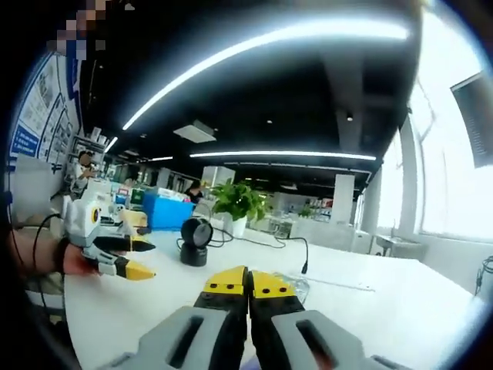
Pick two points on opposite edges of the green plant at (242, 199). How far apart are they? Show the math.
True span ≈ 27.2 cm
Edges: (217, 200), (264, 199)
Apparent span = √((264 - 217)² + (200 - 199)²) = 47 px
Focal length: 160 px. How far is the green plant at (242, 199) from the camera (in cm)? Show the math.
Distance = focal length · true span / apparent span = 160 · 27.2 / 47 = 92.6 cm
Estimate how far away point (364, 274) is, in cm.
47.8
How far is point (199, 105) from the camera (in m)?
2.900
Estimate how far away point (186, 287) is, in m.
0.274
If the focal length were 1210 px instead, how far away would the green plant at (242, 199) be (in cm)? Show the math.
Distance = focal length · true span / apparent span = 1210 · 27.2 / 47 = 700.3 cm
